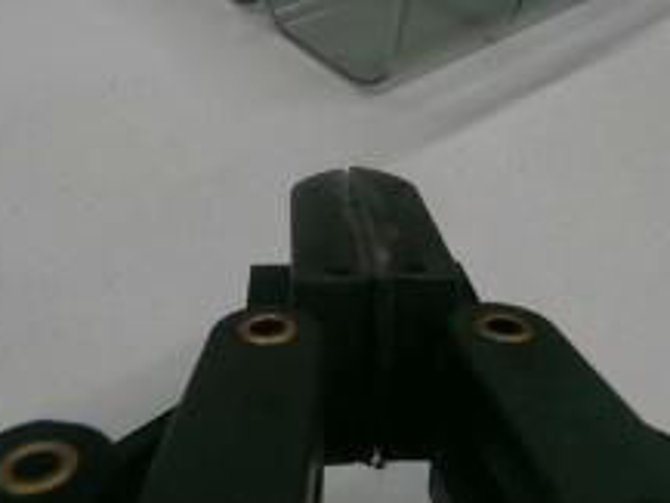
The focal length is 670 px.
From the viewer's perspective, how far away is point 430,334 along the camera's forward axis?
8.7cm

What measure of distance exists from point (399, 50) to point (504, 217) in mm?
60

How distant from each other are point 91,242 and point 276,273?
0.243 feet

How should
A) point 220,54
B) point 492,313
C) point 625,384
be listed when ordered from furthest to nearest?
1. point 220,54
2. point 625,384
3. point 492,313

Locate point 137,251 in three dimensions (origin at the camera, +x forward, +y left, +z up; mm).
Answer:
(155, 46, 0)

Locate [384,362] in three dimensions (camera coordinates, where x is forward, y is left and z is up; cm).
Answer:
(8.7, -0.6, -1.4)

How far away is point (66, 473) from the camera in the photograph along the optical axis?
5.9cm

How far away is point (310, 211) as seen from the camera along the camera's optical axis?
104 millimetres

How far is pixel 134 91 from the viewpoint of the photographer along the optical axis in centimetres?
19.8

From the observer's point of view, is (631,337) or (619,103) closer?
(631,337)

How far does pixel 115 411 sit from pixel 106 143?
0.272 feet

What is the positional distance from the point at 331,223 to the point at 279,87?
116 millimetres

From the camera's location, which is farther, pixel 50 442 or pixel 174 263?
pixel 174 263

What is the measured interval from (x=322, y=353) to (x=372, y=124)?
13.3 cm

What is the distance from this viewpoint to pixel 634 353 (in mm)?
151

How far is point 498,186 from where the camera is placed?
18.5 cm

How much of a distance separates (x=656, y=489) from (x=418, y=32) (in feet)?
0.546

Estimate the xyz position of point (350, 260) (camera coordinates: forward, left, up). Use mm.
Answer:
(90, -2, -1)

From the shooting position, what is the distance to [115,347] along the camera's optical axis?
0.137 metres

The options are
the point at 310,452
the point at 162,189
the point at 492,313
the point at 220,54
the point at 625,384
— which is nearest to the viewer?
the point at 310,452

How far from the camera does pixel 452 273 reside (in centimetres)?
8.8

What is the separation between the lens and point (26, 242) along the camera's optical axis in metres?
0.153

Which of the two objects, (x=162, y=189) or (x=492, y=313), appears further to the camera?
(x=162, y=189)
